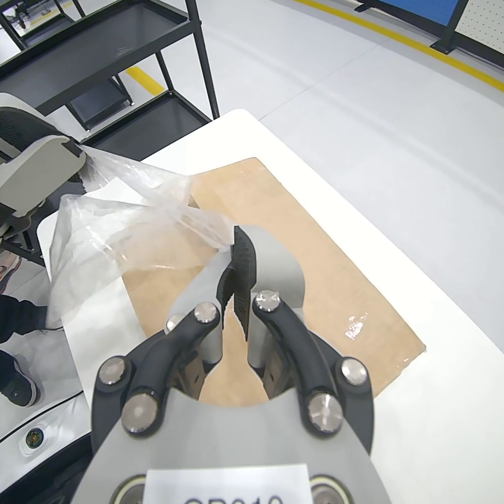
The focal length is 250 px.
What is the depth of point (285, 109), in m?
1.447
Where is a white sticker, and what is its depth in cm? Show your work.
Position in the image: (285, 484)
Edges: (145, 484), (309, 484)
Apparent size = 309 - 145 = 164 px
Actual size ≈ 3.9 cm
Depth = focal length × actual size / apparent size = 250 × 3.9 / 164 = 5.9 cm
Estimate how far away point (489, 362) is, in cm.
35.6
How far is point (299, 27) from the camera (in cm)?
181.2
